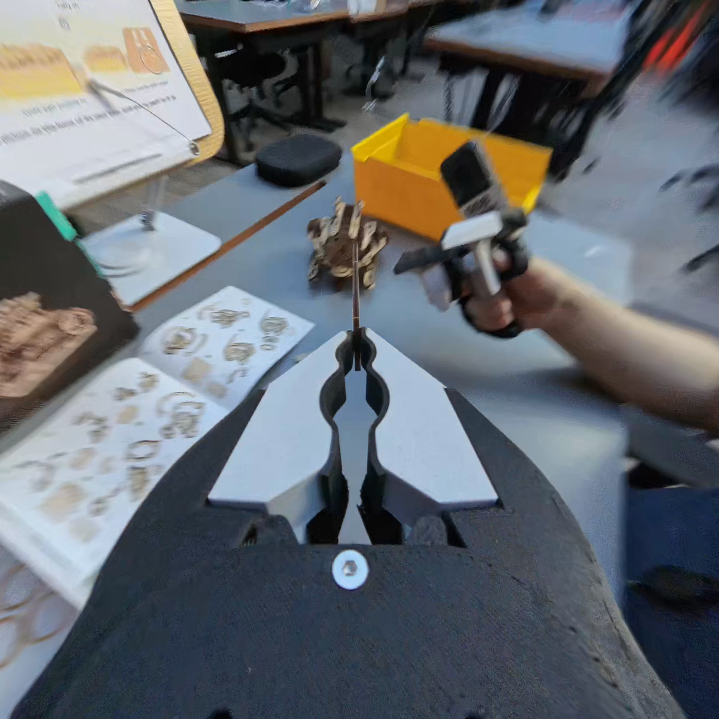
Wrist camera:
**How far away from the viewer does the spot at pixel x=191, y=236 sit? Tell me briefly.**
Estimated at 47.8 centimeters.

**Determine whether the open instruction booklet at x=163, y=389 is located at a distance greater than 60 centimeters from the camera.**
no

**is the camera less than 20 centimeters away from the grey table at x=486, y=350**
no

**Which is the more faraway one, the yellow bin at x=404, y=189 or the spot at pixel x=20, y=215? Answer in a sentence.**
The yellow bin at x=404, y=189 is the farther one.

